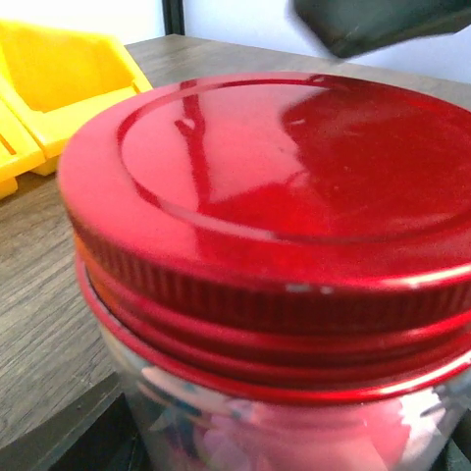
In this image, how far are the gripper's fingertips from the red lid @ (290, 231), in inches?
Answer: 2.4 in
